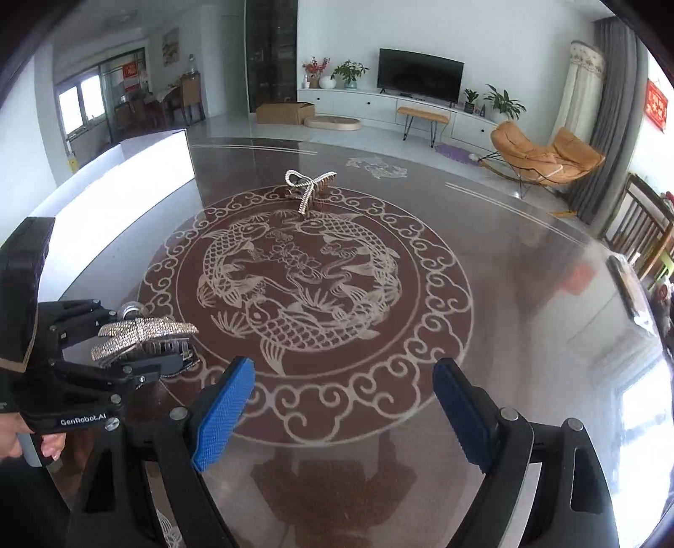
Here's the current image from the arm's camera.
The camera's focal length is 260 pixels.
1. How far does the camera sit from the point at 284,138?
The depth is 2034 mm.
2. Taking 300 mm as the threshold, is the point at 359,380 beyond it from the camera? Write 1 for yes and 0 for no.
0
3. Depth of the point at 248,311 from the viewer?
About 208 mm from the camera.
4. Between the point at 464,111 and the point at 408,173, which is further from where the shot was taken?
The point at 464,111 is farther.
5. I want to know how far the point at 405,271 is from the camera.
246 mm or so.
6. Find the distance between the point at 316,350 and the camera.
188 mm or so.
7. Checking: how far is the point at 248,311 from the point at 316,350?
Around 68 mm, point to point.
